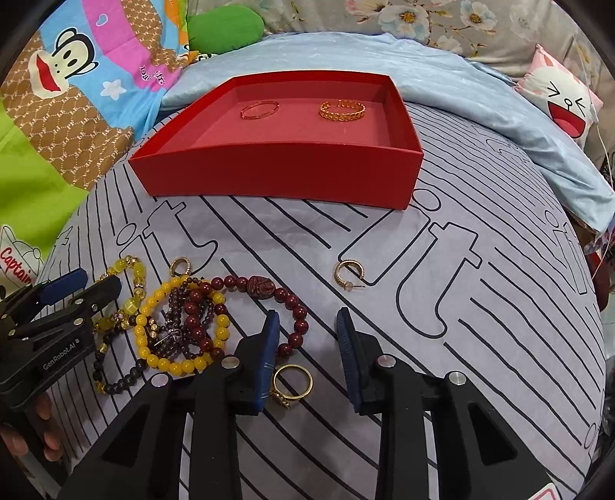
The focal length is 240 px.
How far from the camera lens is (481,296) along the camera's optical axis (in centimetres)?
12.4

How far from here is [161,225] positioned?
0.18 metres

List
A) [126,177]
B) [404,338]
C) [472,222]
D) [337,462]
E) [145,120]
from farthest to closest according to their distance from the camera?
[145,120] → [126,177] → [472,222] → [404,338] → [337,462]

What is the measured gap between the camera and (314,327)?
126 mm

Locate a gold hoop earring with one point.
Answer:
(348, 273)

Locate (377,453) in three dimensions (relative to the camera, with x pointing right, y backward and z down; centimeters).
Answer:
(3.4, -8.6, 9.7)

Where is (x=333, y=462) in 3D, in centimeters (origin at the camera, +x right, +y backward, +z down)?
(1.2, -8.5, 10.1)

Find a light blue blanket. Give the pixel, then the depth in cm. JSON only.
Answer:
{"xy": [461, 89], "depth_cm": 30.3}

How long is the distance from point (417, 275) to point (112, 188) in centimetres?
35.0

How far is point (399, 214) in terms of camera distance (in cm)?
16.3

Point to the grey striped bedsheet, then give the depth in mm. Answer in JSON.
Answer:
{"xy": [461, 307], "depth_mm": 123}

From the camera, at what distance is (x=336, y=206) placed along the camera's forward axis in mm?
170

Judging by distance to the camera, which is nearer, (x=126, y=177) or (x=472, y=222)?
(x=472, y=222)

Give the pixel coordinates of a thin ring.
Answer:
[259, 109]

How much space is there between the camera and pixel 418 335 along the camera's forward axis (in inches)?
4.64

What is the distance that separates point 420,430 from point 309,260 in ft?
0.38

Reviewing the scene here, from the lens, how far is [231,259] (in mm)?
152

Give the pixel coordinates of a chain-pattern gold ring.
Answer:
(341, 109)

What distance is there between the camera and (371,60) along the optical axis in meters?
0.37

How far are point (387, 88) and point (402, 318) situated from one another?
0.30 metres

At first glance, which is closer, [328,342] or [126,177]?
[328,342]

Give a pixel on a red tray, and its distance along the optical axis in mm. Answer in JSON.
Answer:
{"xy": [277, 178], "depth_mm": 159}

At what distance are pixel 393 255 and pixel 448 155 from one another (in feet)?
0.52
